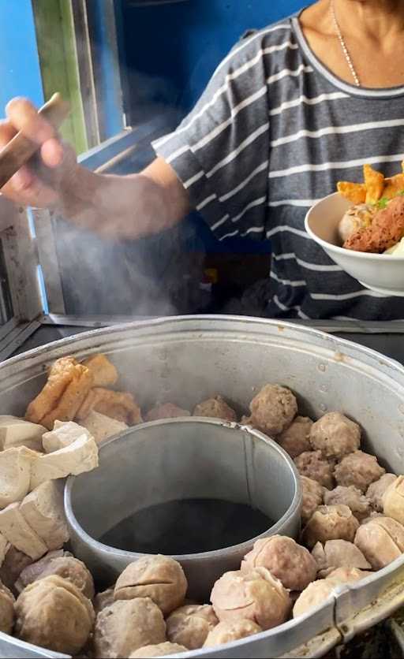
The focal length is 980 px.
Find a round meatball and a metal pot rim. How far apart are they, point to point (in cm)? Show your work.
Round meatball: at (282, 561), depth ≈ 66.9 cm
Metal pot rim: at (192, 556), depth ≈ 69.2 cm
Difference across the image ≈ 6.2 cm
Depth difference = 69.2 - 66.9 = 2.3 cm
Straight-line distance = √(difference across the image² + depth difference²) = √(6.2² + 2.3²) = 6.6 cm
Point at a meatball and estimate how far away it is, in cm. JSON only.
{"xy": [251, 598], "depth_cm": 64.0}
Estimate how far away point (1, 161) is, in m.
0.790
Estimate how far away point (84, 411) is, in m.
0.858
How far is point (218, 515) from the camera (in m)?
0.862
